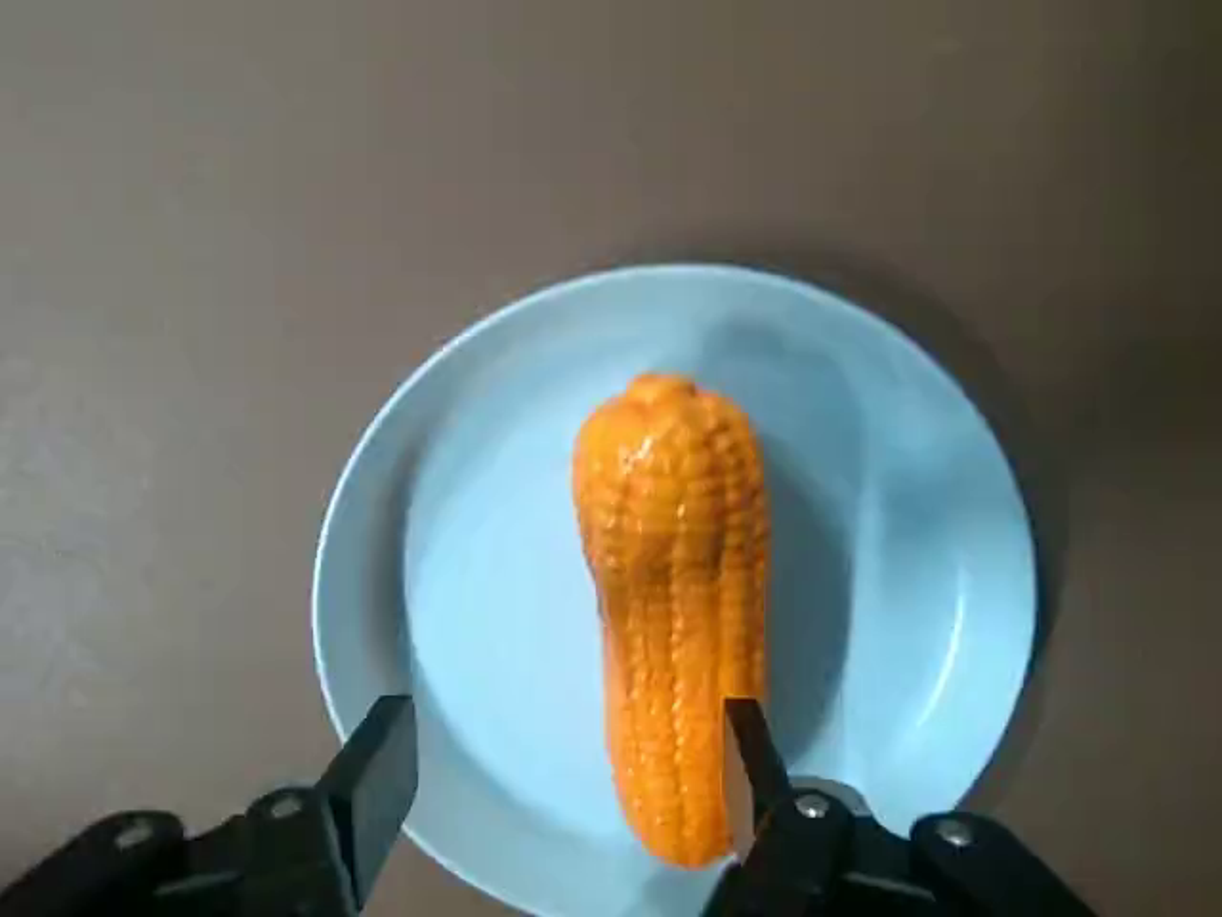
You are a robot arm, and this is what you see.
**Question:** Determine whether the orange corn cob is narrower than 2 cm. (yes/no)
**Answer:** No.

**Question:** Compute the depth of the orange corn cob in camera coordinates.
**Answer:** 15.8 cm.

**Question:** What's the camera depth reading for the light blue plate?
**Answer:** Maybe 20.3 cm.

